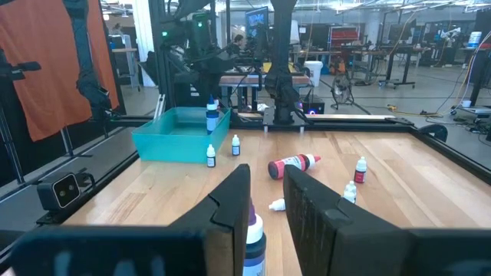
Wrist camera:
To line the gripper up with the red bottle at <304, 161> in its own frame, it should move 0.11 m right and 0.16 m down.
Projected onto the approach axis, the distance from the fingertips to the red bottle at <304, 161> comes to 0.36 m.
